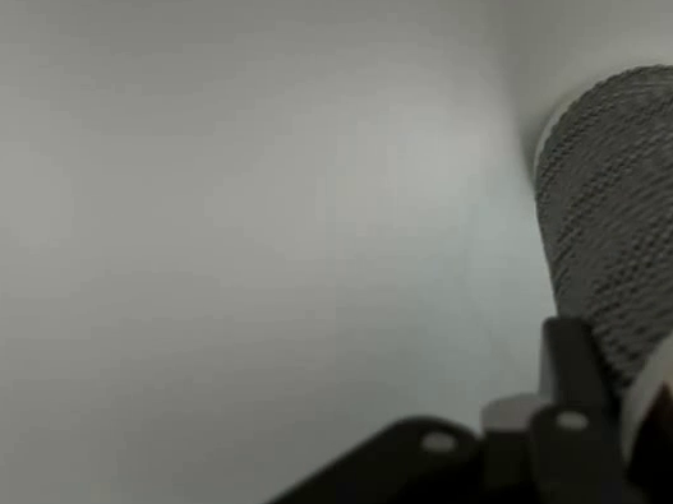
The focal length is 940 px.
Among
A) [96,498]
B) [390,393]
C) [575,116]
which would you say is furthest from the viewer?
[96,498]

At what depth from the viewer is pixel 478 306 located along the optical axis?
0.906 ft

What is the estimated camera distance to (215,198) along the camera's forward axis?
0.27m

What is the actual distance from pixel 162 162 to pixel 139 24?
38 millimetres

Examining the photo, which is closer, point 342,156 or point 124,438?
point 342,156

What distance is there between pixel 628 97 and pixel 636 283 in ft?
0.27

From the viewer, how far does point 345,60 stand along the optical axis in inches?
9.70

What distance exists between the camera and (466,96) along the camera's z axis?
9.75 inches

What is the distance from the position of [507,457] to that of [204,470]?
0.662 ft

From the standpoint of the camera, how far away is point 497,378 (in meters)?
0.29

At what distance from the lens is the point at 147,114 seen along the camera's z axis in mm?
258

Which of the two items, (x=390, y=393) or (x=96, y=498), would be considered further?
(x=96, y=498)

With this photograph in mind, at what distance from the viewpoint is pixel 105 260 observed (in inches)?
11.00

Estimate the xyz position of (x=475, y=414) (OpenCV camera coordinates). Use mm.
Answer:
(44, 52, 294)

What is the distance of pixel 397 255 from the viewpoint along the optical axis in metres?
0.27

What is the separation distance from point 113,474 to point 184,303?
72 millimetres

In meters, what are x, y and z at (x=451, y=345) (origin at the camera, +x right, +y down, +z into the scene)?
(0.035, 0.028, 0.283)

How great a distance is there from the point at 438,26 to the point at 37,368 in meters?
0.16

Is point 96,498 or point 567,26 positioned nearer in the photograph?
point 567,26

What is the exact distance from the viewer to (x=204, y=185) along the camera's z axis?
0.872 feet

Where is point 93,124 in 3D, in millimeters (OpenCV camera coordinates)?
(-65, -34, 260)

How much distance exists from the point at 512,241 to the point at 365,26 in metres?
0.07

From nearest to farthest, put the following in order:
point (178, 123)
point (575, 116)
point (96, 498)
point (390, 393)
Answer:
point (575, 116) < point (178, 123) < point (390, 393) < point (96, 498)
